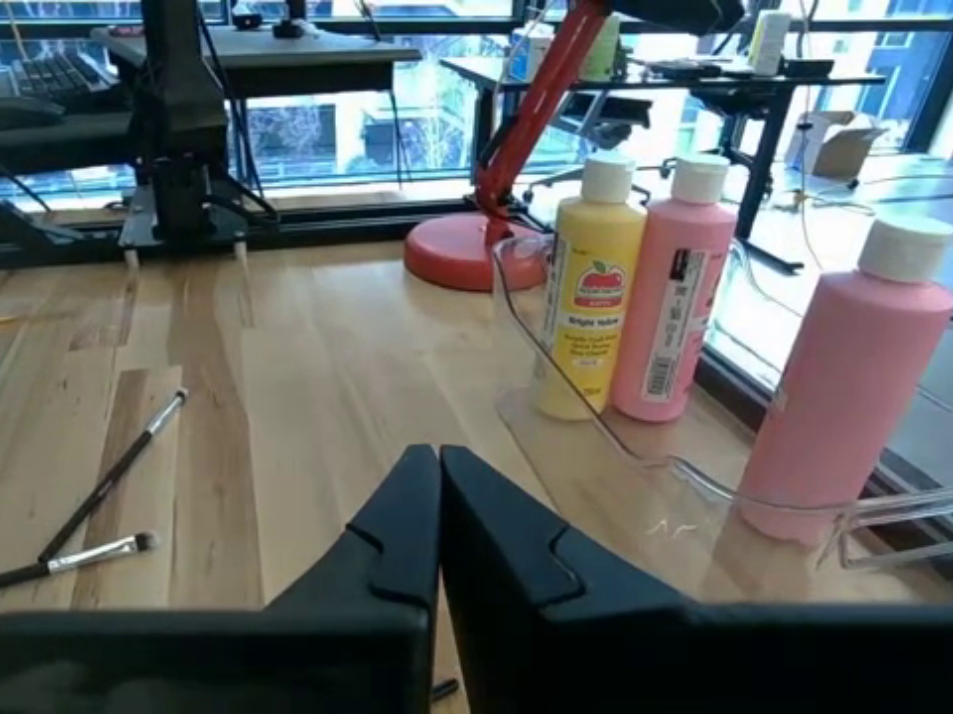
Prompt: Reading the image from its right edge, does the white cap at column 908, row 240 come later than the yellow bottle at column 598, row 221?
Response: no

Prompt: If your gaze crosses the photo side to side and lands on the yellow bottle at column 598, row 221 later than the pink bottle at column 876, row 320, which edge is it heading toward, right or left?
Response: left

Prompt: If both sat the same distance from one lamp, which of the white cap at column 908, row 240 or the pink bottle at column 876, row 320 would cast the smaller shadow?
Response: the white cap

